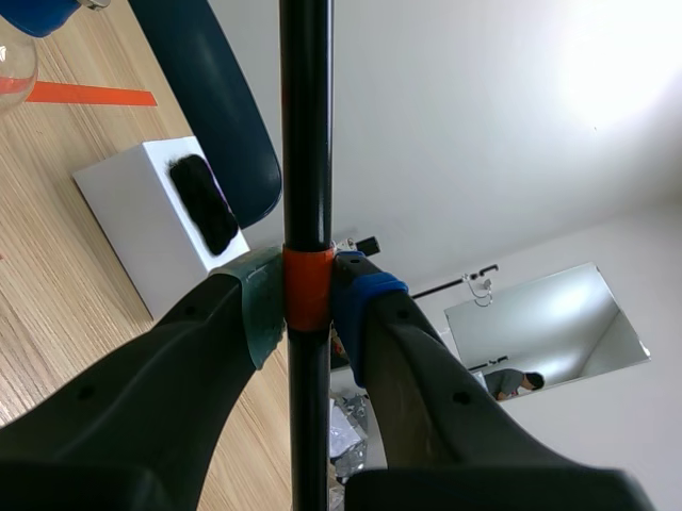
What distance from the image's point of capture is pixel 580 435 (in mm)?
2303

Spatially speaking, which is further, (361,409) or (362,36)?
(361,409)

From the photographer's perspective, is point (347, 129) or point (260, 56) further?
point (347, 129)

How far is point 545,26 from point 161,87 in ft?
4.607

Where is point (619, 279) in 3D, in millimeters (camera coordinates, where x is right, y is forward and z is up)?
(1607, 2438, -154)

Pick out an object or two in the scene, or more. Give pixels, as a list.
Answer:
- orange band (308, 287)

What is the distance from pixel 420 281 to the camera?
8.629 ft

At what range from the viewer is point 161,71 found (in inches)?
23.58

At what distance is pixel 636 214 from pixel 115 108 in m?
2.851

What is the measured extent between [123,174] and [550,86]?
172.8cm

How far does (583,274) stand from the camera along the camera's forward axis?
8.161 feet

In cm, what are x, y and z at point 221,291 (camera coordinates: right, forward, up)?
(-2.9, 9.5, -0.9)

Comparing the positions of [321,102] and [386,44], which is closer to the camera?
[321,102]

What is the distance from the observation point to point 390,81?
1.522m

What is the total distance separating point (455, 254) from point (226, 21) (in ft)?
5.646

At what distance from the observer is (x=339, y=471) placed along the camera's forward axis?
199.9 centimetres

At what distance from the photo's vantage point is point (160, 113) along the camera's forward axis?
21.99 inches

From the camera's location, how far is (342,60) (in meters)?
1.436
